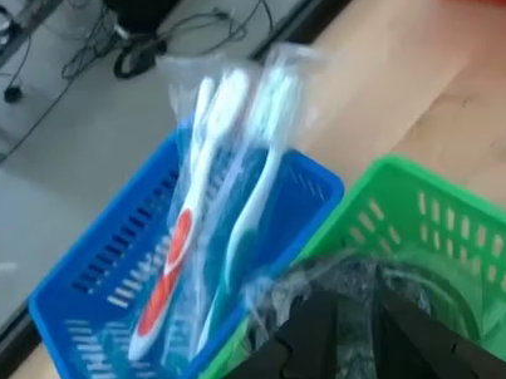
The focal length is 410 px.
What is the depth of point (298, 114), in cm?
18.5
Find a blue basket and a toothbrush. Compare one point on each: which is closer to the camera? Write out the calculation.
Blue basket: at (84, 298), depth ≈ 23.4 cm
Toothbrush: at (226, 107), depth ≈ 19.3 cm
Compare the depths: 19.3 < 23.4
Closer: toothbrush
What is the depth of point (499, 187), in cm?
20.6
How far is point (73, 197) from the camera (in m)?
1.78
